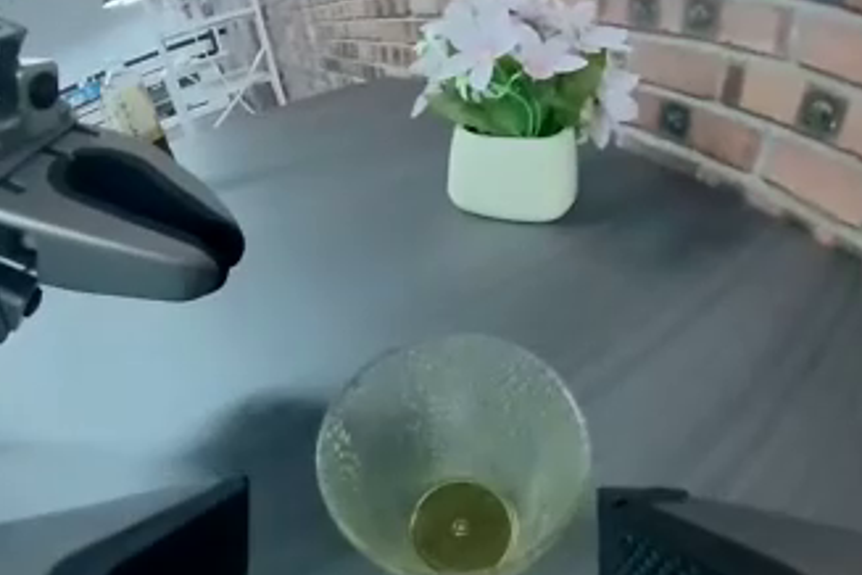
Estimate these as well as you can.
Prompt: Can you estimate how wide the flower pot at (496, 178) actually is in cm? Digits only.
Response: 7.4

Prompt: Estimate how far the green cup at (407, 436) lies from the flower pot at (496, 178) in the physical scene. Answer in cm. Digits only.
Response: 26.5

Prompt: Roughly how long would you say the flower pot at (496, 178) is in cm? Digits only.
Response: 11.8

